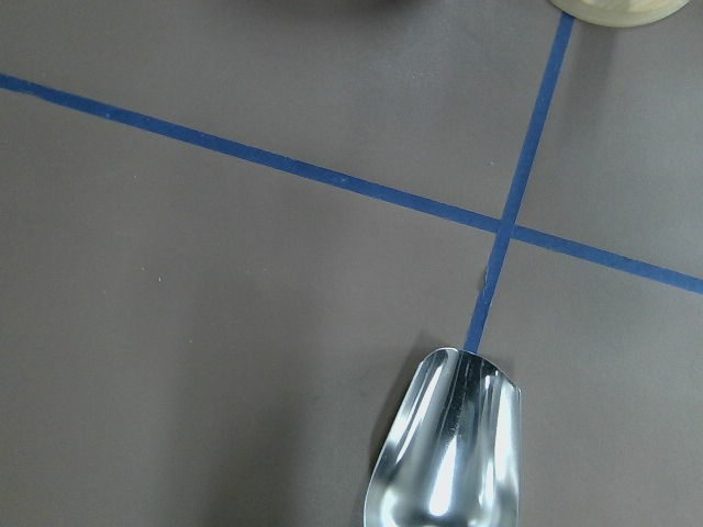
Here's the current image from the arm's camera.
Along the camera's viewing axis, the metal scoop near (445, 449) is three hundred twenty-six millimetres out.
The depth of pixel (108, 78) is three hundred forty-nine millimetres.
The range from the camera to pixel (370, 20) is three hundred fifty-four millimetres.
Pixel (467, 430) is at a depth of three hundred twenty-eight millimetres.
